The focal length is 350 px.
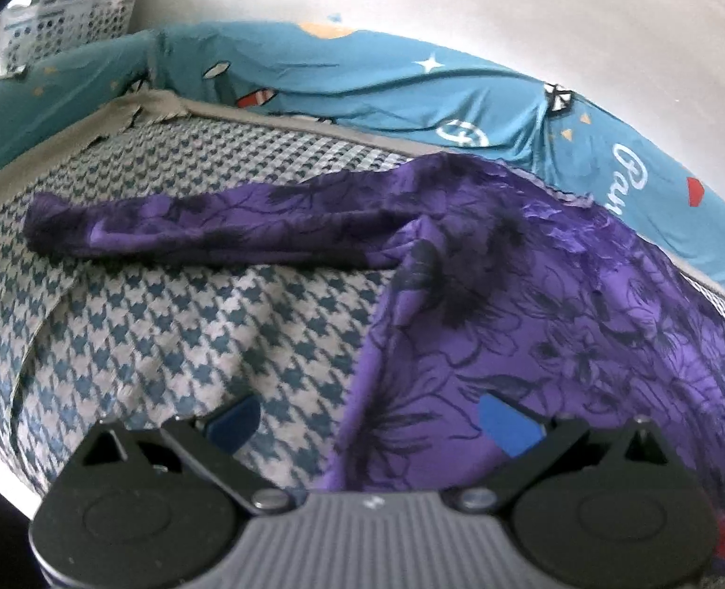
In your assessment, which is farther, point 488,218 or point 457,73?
point 457,73

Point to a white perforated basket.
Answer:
(60, 26)

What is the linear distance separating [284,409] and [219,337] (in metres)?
0.059

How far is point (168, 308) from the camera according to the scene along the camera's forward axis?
0.691ft

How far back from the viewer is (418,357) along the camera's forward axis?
214 millimetres

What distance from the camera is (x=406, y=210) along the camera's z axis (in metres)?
0.302

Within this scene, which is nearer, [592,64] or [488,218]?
[488,218]

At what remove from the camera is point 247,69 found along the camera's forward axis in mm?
463

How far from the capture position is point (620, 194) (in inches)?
17.89

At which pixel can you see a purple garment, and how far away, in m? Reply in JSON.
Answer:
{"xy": [531, 308], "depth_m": 0.272}

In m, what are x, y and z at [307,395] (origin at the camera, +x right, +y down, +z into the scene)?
(-0.030, 0.055, 0.188)

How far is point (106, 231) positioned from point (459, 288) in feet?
0.866

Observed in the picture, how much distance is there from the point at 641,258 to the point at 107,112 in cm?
82.6

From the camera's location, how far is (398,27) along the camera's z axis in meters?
0.457

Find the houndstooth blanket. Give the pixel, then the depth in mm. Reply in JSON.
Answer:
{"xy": [187, 328], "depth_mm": 203}

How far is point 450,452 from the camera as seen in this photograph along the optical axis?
0.570 ft

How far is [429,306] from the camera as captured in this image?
0.763 ft

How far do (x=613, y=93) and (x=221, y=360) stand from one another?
27.33 inches

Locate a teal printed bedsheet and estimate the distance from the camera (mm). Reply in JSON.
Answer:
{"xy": [366, 83], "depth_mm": 452}

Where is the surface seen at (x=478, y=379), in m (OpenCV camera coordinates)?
(0.073, 0.053, 0.211)
